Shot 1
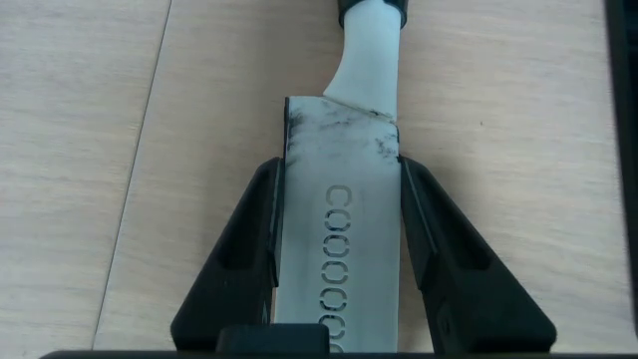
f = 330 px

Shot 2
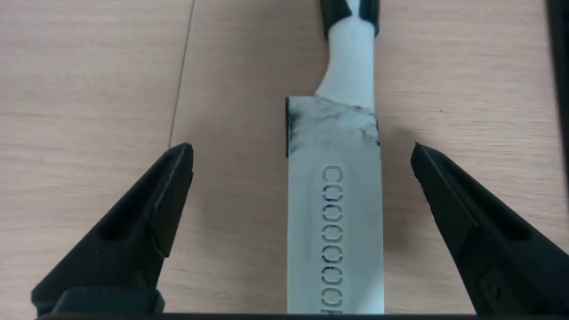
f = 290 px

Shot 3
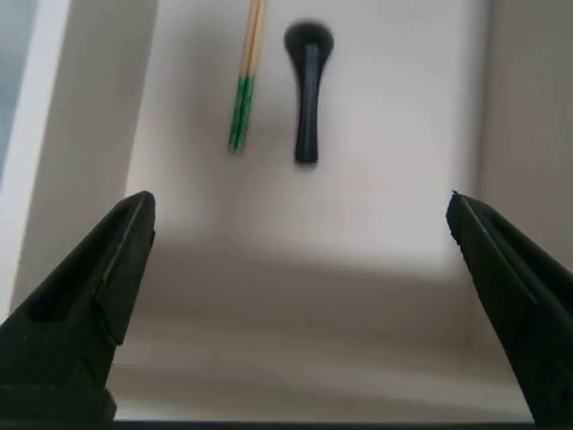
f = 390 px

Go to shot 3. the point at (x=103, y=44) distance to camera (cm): 27.2
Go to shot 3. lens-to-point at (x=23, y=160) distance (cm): 22.0
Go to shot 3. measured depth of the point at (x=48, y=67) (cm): 22.5
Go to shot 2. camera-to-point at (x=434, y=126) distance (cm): 15.3
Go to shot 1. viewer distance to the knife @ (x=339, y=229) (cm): 11.6
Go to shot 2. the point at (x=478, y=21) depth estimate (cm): 16.7
